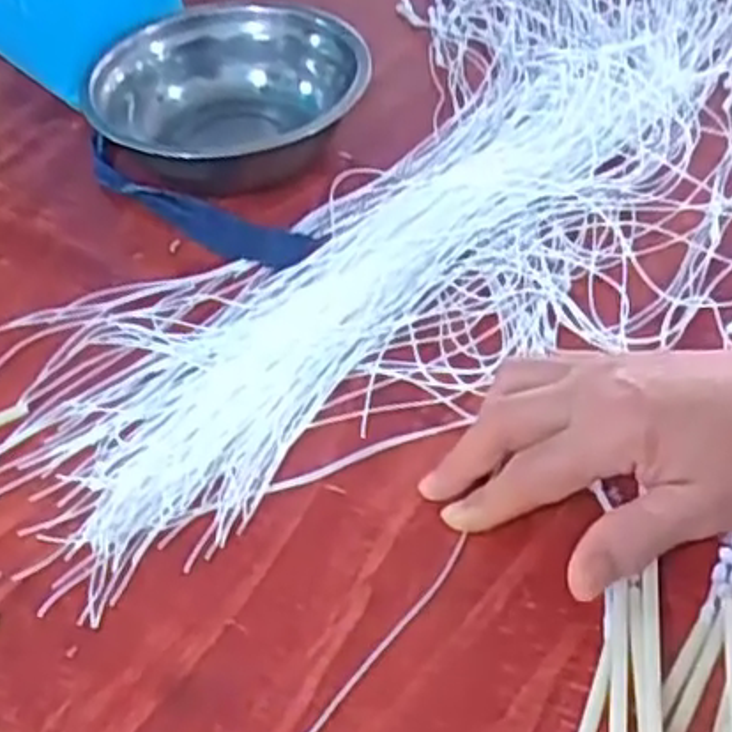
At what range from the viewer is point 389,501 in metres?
0.436

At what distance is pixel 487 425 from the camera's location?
411 millimetres

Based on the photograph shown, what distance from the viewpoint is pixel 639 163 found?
0.574 m

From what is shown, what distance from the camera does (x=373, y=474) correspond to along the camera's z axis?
447 mm

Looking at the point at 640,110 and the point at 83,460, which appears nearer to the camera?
the point at 83,460

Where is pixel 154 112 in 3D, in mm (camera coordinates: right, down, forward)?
(-127, -152, 628)

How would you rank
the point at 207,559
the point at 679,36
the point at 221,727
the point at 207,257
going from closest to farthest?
1. the point at 221,727
2. the point at 207,559
3. the point at 207,257
4. the point at 679,36

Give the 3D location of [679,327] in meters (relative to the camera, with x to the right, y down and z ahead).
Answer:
(0.149, -0.018, 0.498)

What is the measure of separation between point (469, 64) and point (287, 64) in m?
0.116

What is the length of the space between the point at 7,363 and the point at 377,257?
0.191 meters

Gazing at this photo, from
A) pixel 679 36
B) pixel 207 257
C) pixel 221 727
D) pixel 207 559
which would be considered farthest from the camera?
pixel 679 36

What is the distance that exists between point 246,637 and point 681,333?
0.826ft

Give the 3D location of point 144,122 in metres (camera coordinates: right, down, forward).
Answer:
(-0.132, -0.144, 0.618)

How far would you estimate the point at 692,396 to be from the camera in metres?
0.373

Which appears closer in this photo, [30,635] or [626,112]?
[30,635]

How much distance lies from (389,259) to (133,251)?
149 mm

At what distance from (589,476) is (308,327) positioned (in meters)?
0.162

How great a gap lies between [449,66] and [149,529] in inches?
15.41

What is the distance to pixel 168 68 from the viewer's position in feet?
2.076

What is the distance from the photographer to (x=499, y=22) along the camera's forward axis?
0.695 metres

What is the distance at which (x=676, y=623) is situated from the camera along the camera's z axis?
0.391 metres

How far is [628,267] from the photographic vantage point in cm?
52.6
